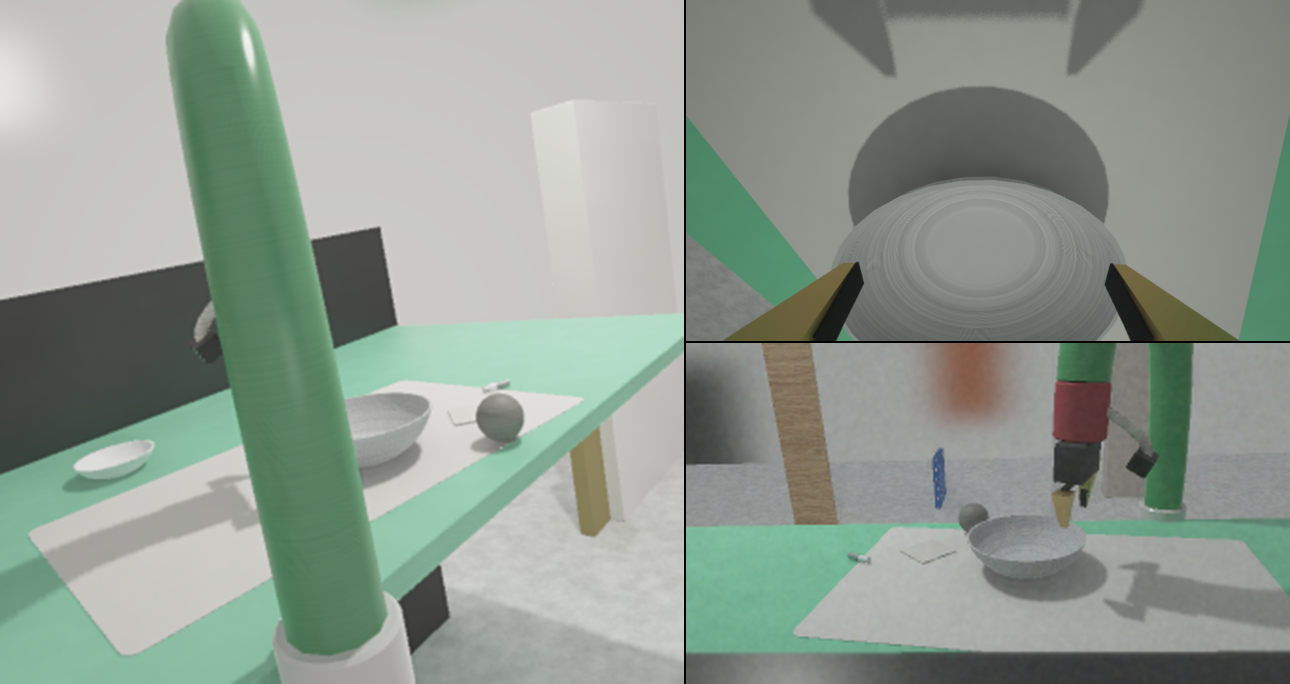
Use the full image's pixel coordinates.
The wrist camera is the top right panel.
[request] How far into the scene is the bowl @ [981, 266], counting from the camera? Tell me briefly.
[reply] 225 millimeters from the camera.
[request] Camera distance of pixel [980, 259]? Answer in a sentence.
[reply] That's 222 millimeters.
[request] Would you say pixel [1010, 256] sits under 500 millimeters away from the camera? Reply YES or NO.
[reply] YES
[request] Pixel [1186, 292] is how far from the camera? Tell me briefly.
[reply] Looks like 253 millimeters.
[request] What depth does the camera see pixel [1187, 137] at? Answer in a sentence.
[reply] It's roughly 183 millimeters from the lens.
